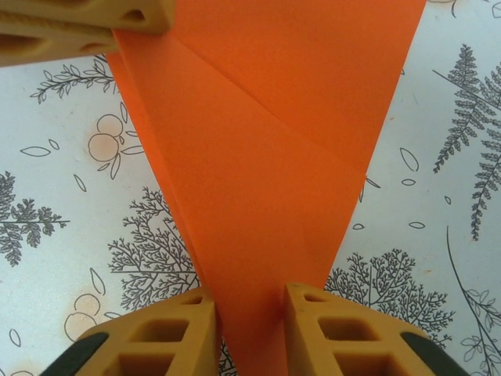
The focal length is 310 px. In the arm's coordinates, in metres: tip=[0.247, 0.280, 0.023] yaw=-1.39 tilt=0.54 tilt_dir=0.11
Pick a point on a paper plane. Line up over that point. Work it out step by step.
Paper plane: at (266, 141)
Going straight down, the gripper lands at: (253, 299)
Error right in the image ≈ 0.004 m
Error up in the image ≈ 0.048 m
Image right, in the arm's axes = (cos(yaw), sin(yaw)) = (cos(-1.39), sin(-1.39)) = (0.180, -0.984)
Image up, in the arm's axes = (-sin(yaw), cos(yaw)) = (0.984, 0.180)
Move = error right * image right + error up * image up = 0.004 * (0.180, -0.984) + 0.048 * (0.984, 0.180) = (0.048, 0.005) m
Goal = tip + move = (0.247, 0.280) + (0.048, 0.005) = (0.295, 0.285) m
Distance to move = sqrt(0.048^2 + 0.005^2) = 0.048 m
Lined up to begin with (within 0.02 m)? 0.048 >= 0.02, so no
